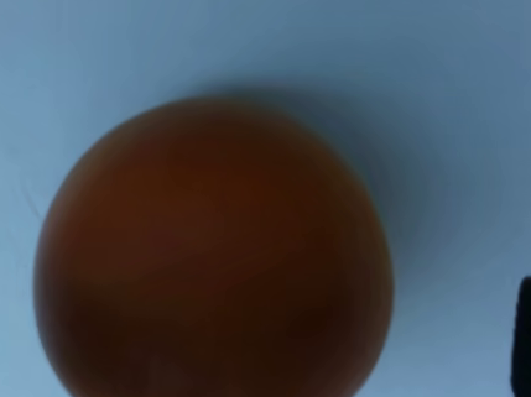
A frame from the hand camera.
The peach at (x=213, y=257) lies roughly 1.1 cm from the fingertips.
